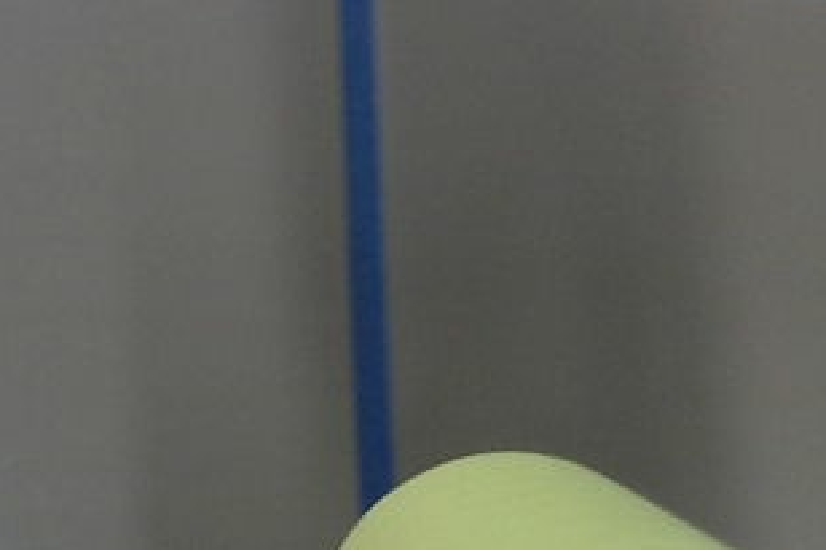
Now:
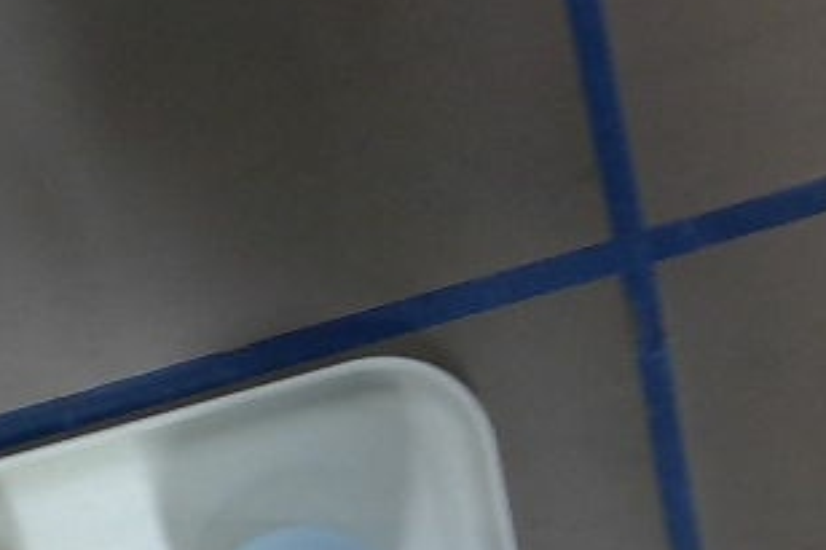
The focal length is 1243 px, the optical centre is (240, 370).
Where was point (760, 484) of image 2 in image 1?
out of view
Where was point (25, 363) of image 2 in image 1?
out of view
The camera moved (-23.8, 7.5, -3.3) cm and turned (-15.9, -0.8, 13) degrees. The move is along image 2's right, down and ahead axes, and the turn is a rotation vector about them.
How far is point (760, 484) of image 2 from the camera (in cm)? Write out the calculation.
In image 1: out of view, so can't triangulate
Estimated depth ≈ 38.5 cm
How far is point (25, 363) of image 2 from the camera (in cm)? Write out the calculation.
In image 1: out of view, so can't triangulate
Estimated depth ≈ 35.6 cm
